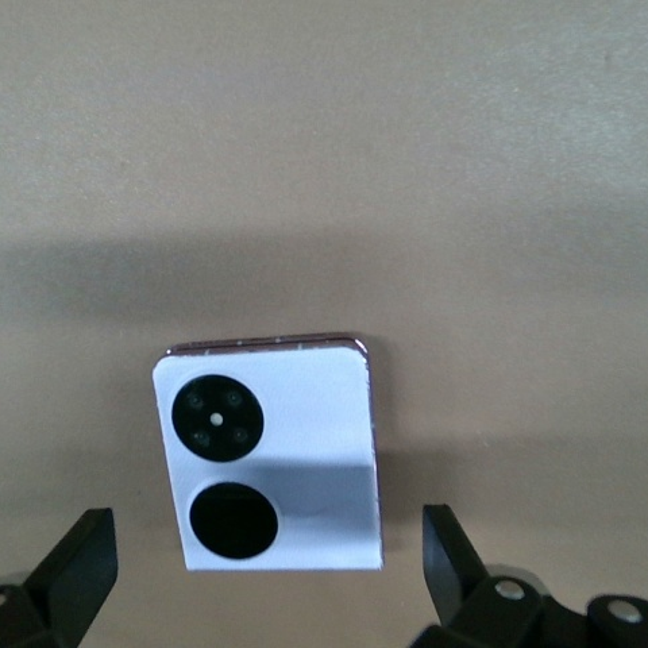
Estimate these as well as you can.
Are my fingertips within 4 cm of the phone at (274,461)? True or false? Answer: True
